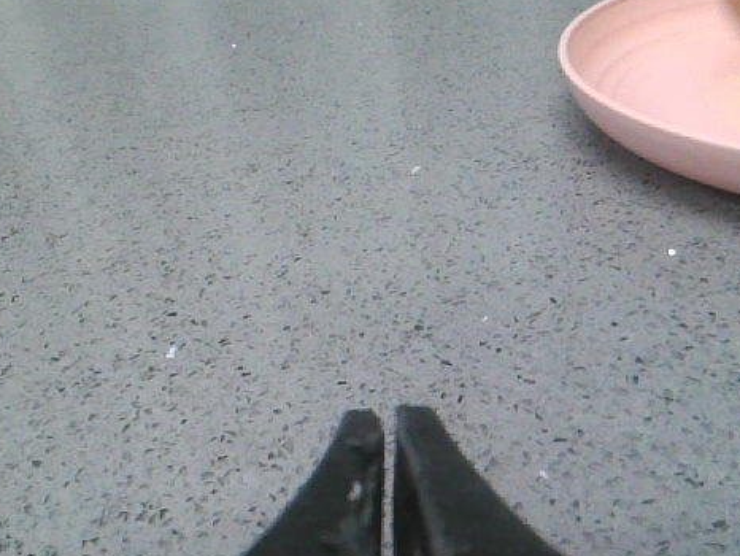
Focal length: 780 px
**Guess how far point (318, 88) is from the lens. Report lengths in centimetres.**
37.9 centimetres

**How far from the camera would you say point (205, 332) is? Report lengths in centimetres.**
22.5 centimetres

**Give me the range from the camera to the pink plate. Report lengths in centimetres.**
31.7 centimetres

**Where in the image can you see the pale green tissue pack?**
I can't answer that: there isn't a pale green tissue pack in the photo.

